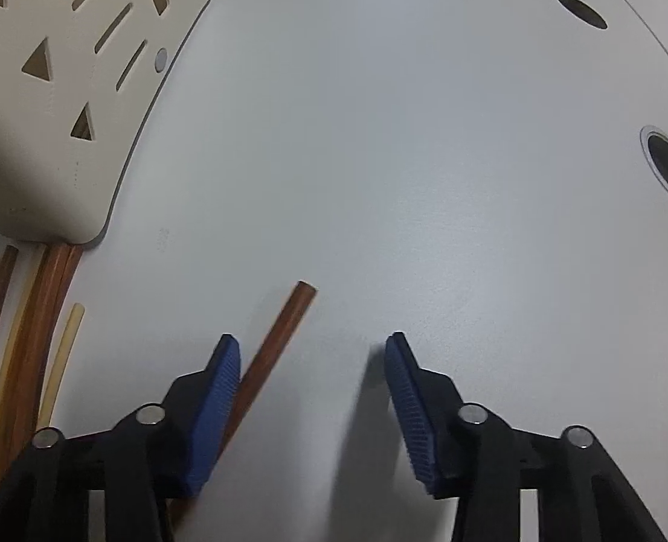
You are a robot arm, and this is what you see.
The picture puts the spot at <110, 216> at a depth of 13.1 cm.
In camera coordinates, the spot at <156, 179> has a depth of 13.7 cm.
The depth of the spot at <254, 294> is 12.3 cm.
Between the spot at <110, 216> and the spot at <224, 539>, the distance is 13.0 cm.
The estimated depth of the spot at <224, 539> from the camera is 9.5 cm.
